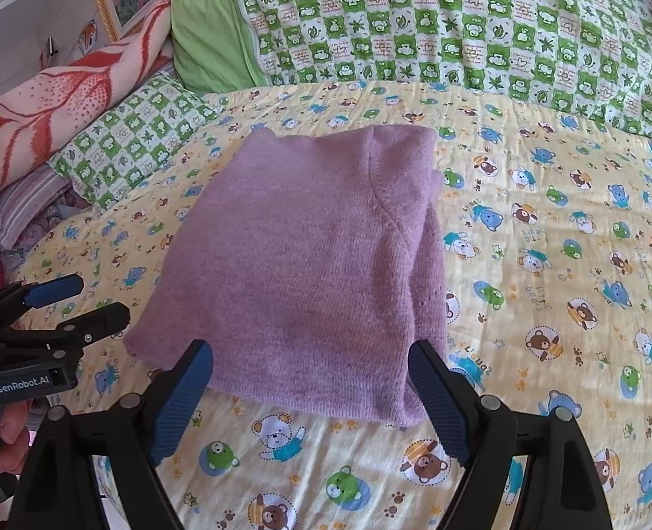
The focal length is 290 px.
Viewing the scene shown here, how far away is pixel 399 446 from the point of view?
0.144 m

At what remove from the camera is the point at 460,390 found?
77 mm

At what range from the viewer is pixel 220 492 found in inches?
5.06

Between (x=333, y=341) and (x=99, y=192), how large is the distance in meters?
0.538

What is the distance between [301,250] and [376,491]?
0.158 m

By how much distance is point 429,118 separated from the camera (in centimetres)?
33.0

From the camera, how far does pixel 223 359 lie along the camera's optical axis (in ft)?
0.521

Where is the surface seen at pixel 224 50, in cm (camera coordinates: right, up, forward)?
(-21.1, 46.5, 46.5)

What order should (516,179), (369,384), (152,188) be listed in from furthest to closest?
1. (152,188)
2. (516,179)
3. (369,384)

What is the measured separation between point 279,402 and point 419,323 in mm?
92

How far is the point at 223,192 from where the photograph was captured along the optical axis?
251mm

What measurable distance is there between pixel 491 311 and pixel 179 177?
0.477 metres

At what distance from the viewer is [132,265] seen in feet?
0.993

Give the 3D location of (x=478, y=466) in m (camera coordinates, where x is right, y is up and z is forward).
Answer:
(0.037, -0.047, 0.049)

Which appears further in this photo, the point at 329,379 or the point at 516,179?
the point at 516,179

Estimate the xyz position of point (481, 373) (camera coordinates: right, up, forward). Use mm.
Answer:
(105, -72, 163)

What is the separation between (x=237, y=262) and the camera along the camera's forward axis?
0.593ft

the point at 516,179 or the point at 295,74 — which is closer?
the point at 516,179

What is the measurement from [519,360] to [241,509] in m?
0.203

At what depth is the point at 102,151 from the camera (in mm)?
397

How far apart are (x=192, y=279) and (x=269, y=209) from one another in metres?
0.079

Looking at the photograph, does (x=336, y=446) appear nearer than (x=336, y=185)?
Yes

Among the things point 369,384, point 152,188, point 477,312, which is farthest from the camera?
point 152,188
